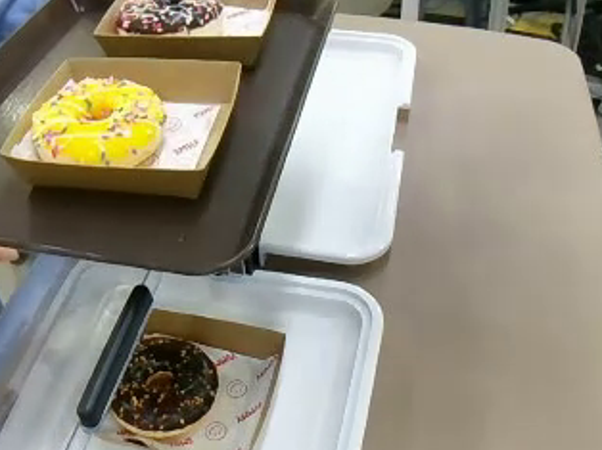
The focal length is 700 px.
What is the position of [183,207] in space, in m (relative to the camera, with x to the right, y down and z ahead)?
(-0.076, -0.012, 0.443)

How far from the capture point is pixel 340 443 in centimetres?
51.9

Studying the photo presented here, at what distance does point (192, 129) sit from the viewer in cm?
50.0

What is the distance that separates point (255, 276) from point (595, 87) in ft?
7.974

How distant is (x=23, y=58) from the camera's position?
0.584m

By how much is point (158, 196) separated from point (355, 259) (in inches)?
10.34

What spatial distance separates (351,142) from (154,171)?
424 millimetres

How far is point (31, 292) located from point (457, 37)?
749 mm

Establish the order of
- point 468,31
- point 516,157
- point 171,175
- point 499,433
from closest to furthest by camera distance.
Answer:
point 171,175
point 499,433
point 516,157
point 468,31

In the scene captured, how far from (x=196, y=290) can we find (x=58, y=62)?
0.812 ft

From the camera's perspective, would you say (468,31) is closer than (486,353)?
No

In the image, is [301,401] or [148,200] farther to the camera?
[301,401]

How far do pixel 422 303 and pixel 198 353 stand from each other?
0.726 feet

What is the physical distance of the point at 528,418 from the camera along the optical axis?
56.5 centimetres

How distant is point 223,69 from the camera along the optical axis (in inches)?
20.24

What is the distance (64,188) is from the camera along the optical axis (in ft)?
1.512

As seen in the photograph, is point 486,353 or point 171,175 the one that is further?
point 486,353

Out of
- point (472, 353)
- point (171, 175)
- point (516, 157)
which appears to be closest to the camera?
point (171, 175)

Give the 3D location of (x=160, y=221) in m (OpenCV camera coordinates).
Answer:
(-0.089, -0.003, 0.435)

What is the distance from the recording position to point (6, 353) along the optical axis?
0.562 meters

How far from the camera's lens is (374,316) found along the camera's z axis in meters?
0.610

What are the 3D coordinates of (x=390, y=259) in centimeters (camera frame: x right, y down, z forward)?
(9.0, 3.4, 69.7)

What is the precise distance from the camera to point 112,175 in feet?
1.442
